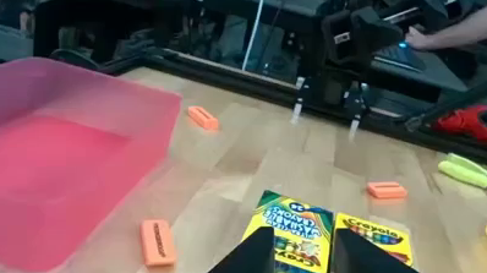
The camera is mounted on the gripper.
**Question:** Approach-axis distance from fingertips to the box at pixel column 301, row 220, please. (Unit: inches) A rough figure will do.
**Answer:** Something like 9 inches.

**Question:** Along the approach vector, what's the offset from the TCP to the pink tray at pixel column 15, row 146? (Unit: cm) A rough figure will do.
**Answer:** Something like 30 centimeters.

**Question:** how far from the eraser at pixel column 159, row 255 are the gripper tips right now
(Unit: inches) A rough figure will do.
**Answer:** Estimated at 9 inches.

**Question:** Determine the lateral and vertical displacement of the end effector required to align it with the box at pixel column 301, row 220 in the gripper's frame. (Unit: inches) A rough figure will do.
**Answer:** The gripper should go 1 inch right and 4 inches down.

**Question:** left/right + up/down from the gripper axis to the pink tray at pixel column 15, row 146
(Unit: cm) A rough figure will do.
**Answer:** Move 27 centimeters left and 6 centimeters down.

